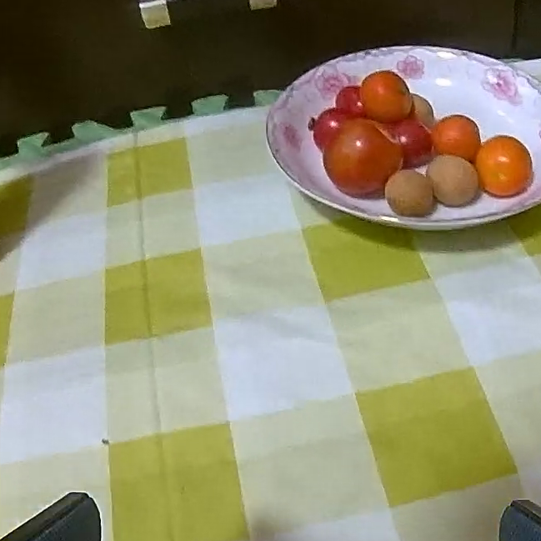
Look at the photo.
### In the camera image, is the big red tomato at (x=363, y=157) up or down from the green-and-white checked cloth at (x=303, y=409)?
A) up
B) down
A

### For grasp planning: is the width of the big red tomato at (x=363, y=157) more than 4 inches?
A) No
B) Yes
A

